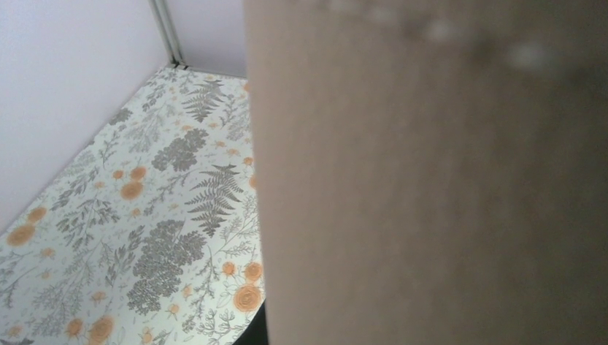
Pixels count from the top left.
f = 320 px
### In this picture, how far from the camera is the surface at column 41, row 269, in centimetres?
49.0 cm

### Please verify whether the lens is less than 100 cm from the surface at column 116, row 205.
yes

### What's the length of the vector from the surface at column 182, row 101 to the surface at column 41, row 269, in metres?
0.426 m

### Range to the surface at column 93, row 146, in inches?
25.8 in

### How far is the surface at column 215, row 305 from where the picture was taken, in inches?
18.0 in

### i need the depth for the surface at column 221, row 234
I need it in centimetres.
52.7 cm

